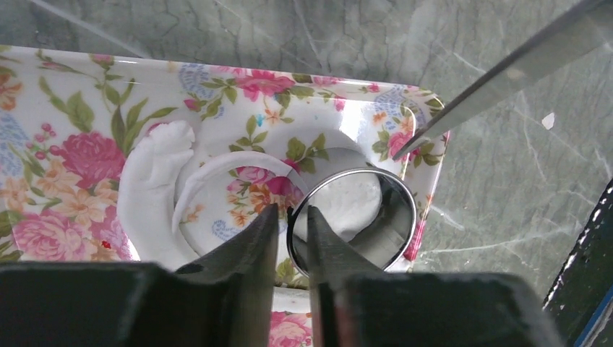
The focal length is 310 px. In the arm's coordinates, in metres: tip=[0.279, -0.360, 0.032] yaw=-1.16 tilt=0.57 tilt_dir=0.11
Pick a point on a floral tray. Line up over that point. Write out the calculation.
Floral tray: pixel (84, 103)
Where the gripper would land: (292, 210)
Offset right in the image ≈ -0.086 m
Offset up in the image ≈ 0.051 m
Image right, in the arm's axes = (cos(yaw), sin(yaw)) = (cos(-1.16), sin(-1.16)) = (0.399, -0.917)
Image up, in the arm's axes = (-sin(yaw), cos(yaw)) = (0.917, 0.399)
Move = offset right × image right + offset up × image up = -0.086 × (0.399, -0.917) + 0.051 × (0.917, 0.399) = (0.012, 0.099) m
New position = tip + move = (0.279, -0.360) + (0.012, 0.099) = (0.291, -0.261) m
Distance to move = √(0.012² + 0.099²) = 0.100 m
Already lined up (within 0.02 m)? 0.100 ≥ 0.02, so no
